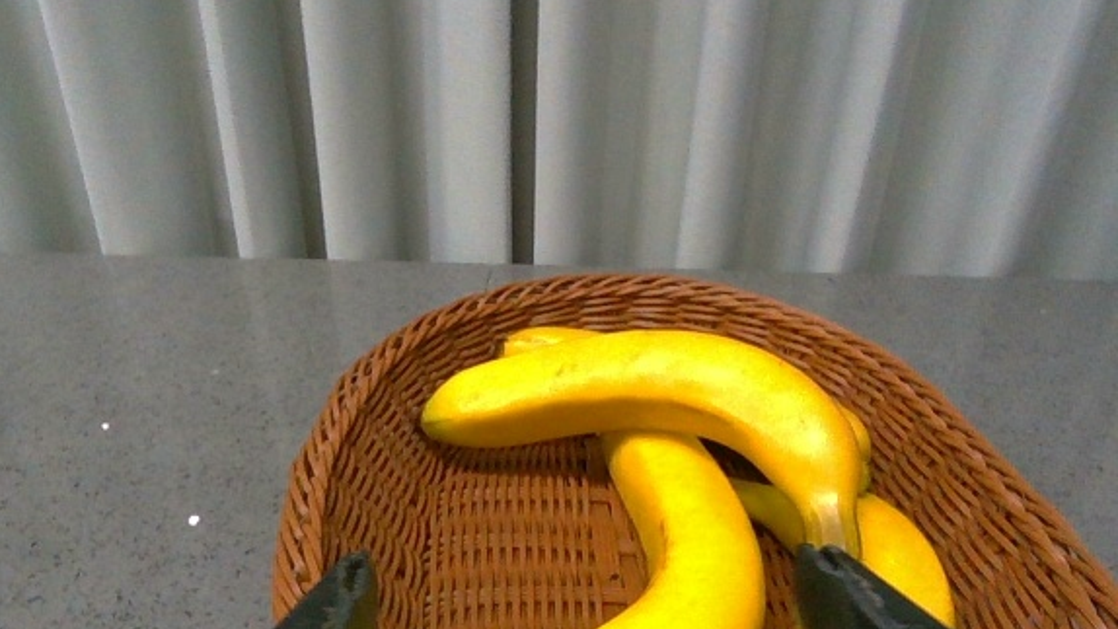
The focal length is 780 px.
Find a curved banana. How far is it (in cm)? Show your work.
Position in the image: (721, 388)
Opposite edges: (488, 362), (862, 466)
Apparent size = √((862 − 488)² + (466 − 362)²) = 388 px
Actual size ≈ 15.7 cm
Distance from the camera = focal length × actual size ÷ apparent size = 780 × 15.7 ÷ 388 = 31.6 cm
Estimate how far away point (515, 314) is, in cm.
41.5
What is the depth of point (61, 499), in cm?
37.0
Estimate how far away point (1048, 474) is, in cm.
38.8
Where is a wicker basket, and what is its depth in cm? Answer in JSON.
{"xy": [505, 550], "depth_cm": 32.4}
